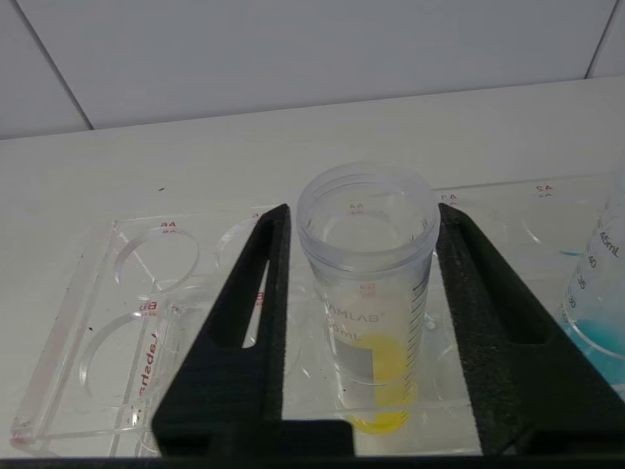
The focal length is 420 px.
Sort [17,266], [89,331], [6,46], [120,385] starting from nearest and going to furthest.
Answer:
[120,385], [89,331], [17,266], [6,46]

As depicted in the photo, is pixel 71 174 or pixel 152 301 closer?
pixel 152 301

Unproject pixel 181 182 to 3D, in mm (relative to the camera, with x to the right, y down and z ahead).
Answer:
(-91, -36, 298)

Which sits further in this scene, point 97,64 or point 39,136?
point 39,136

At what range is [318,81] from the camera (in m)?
0.326

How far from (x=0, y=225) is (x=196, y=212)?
0.444ft

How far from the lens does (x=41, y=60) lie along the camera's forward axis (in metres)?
0.305

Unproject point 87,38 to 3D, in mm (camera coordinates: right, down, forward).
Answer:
(-156, -136, 295)

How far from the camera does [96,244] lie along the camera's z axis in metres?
0.270

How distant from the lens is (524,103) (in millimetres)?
315

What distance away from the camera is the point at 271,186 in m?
0.286

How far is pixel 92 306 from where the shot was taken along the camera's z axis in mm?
241

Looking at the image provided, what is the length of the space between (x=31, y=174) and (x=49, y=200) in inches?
1.58

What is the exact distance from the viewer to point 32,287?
25.3 centimetres

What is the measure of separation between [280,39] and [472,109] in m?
0.154

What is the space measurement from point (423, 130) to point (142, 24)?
8.29 inches

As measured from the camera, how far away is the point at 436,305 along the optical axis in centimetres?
21.2
